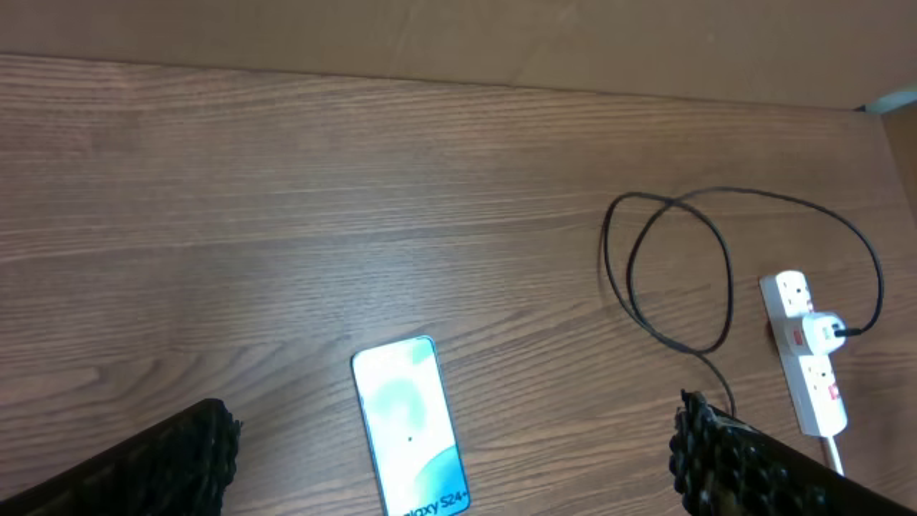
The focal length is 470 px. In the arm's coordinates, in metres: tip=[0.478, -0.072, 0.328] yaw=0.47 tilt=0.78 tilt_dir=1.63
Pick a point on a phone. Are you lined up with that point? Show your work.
Phone: at (396, 367)
Spot straight below the gripper: (311, 386)
Offset right in the image ≈ 0.070 m
Offset up in the image ≈ 0.017 m
Image right, in the arm's axes = (cos(yaw), sin(yaw)) = (cos(0.47), sin(0.47)) = (0.892, 0.453)
Image up, in the arm's axes = (-sin(yaw), cos(yaw)) = (-0.453, 0.892)
Move = offset right × image right + offset up × image up = 0.070 × (0.892, 0.453) + 0.017 × (-0.453, 0.892) = (0.055, 0.047) m
Target = tip + move = (0.478, -0.072) + (0.055, 0.047) = (0.533, -0.025) m
Length of the move = √(0.055² + 0.047²) = 0.072 m
Lined up (within 0.02 m)? 0.072 ≥ 0.02, so no
